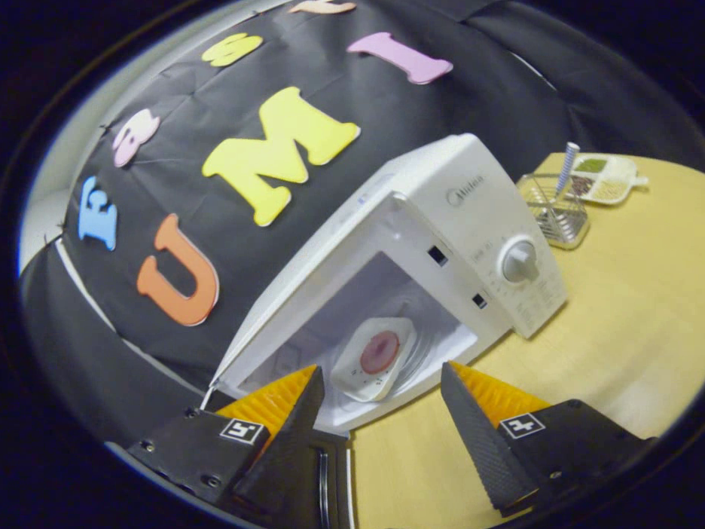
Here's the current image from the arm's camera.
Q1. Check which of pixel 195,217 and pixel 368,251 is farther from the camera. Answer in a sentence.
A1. Pixel 195,217 is the more distant one.

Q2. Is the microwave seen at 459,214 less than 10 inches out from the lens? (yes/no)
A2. Yes

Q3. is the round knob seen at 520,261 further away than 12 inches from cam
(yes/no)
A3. No

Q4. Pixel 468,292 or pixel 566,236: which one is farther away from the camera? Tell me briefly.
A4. Pixel 566,236.

